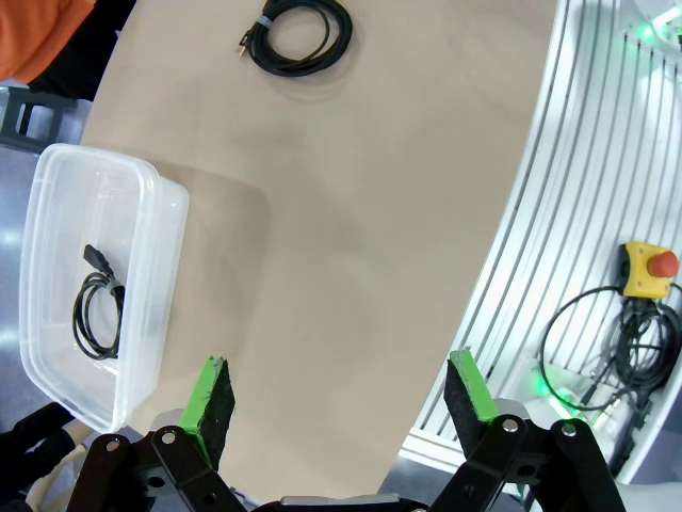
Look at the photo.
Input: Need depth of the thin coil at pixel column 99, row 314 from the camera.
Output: About 0.489 m.
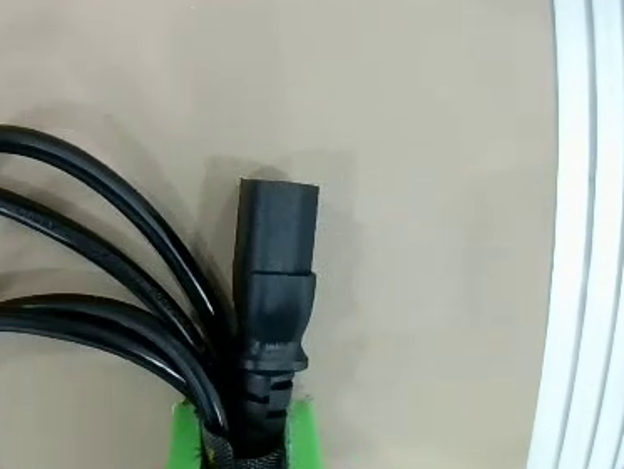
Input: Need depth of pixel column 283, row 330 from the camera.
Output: About 0.129 m.
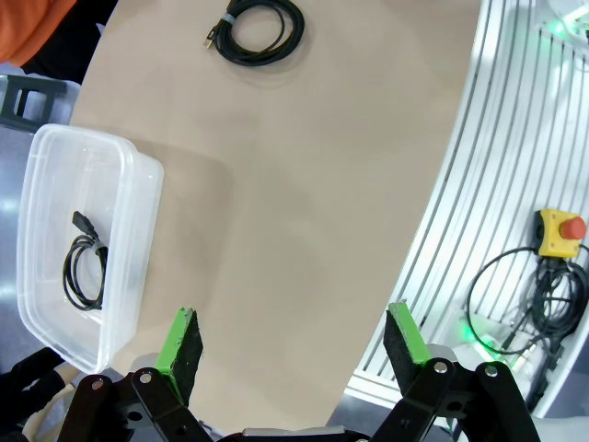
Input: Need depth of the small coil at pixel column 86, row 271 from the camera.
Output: About 0.489 m.
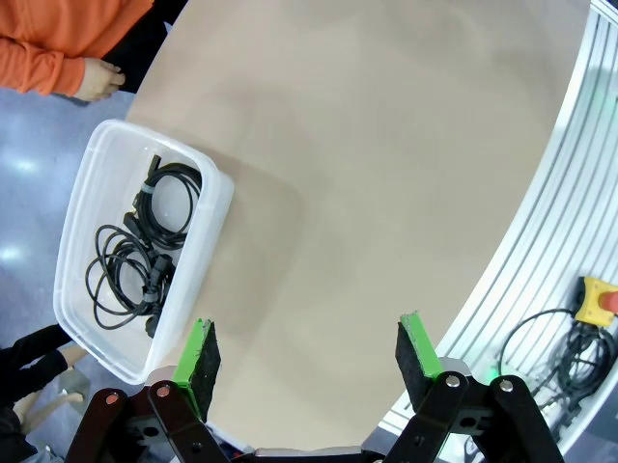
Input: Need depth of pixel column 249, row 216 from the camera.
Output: About 0.481 m.
